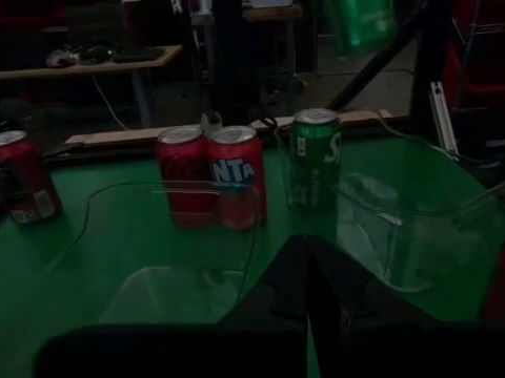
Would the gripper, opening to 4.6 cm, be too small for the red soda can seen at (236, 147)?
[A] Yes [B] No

[A]

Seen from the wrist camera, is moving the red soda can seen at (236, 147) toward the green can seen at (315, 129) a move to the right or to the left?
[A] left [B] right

[B]

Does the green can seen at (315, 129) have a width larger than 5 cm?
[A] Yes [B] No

[A]

